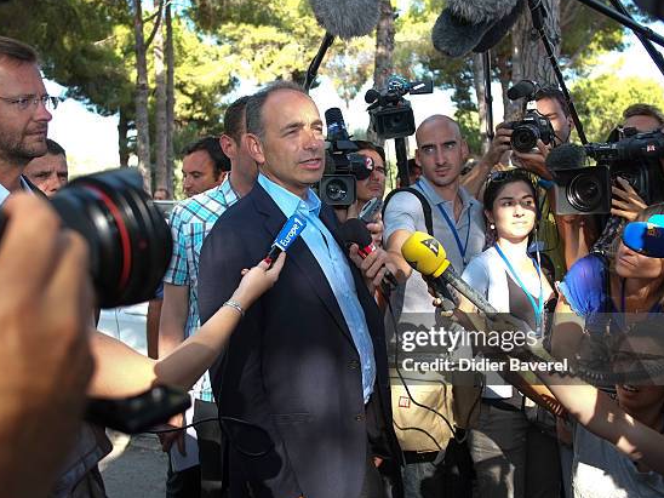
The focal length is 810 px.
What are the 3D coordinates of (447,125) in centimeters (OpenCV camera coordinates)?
(61, -65, 430)

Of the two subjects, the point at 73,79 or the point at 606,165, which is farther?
the point at 73,79

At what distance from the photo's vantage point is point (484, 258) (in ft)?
12.1

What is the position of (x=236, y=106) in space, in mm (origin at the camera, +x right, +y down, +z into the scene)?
(-461, -692, 3926)

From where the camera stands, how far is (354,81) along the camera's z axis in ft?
104

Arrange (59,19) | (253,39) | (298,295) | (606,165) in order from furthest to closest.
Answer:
1. (253,39)
2. (59,19)
3. (606,165)
4. (298,295)

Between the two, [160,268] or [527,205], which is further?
[527,205]

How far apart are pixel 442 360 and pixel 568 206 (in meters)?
0.96

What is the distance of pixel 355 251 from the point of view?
282 cm

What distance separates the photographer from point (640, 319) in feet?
9.37

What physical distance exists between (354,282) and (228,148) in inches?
49.8

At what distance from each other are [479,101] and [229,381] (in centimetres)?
2187

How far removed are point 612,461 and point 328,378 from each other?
969 millimetres

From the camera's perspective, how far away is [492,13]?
3289 mm

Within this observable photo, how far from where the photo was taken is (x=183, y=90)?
26434mm

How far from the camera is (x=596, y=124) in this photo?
36.0 meters

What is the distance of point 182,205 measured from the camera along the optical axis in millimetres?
3642

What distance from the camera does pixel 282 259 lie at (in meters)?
2.42

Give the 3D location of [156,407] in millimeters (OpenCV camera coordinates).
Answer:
(-206, 187, 951)

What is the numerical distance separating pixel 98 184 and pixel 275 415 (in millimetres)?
1572

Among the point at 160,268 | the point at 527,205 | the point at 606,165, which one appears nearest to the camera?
the point at 160,268

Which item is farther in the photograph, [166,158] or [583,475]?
[166,158]

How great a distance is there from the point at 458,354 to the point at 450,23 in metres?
1.45
